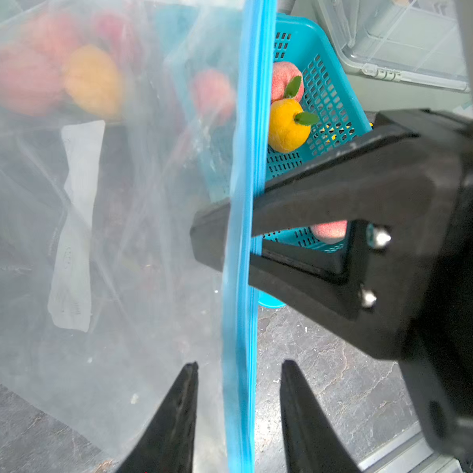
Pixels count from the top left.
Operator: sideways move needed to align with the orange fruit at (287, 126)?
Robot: Right by 0.071 metres
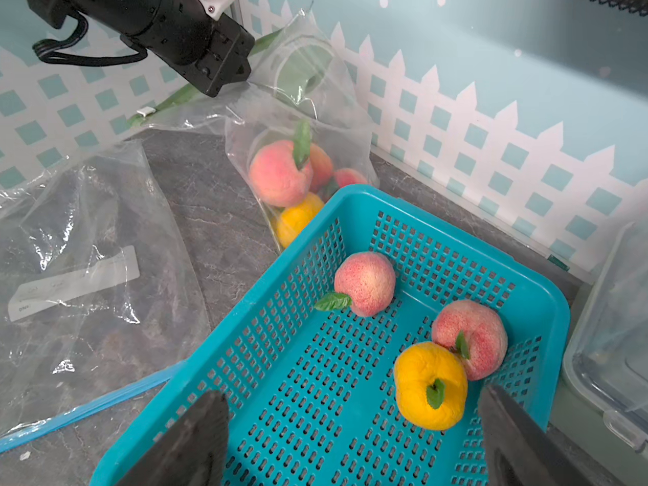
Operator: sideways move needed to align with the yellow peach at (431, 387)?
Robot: Right by 0.073 metres
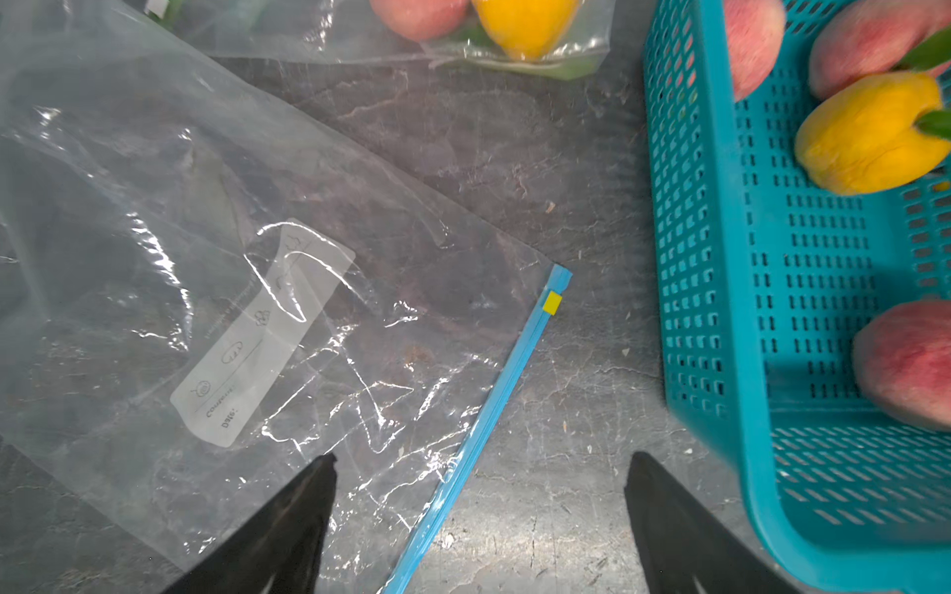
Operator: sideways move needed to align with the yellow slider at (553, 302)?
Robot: Right by 0.051 metres
